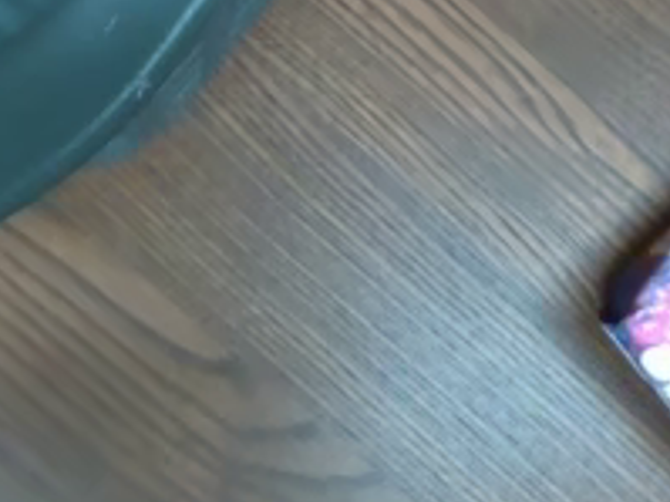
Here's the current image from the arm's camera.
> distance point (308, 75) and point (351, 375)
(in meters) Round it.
~0.11 m
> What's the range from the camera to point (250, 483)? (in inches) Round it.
Maybe 16 in.
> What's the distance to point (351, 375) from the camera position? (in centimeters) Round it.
Looks like 42 cm.
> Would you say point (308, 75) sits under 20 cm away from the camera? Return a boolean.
false
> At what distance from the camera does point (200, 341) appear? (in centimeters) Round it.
41 cm.
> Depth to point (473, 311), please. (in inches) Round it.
Close to 17 in.
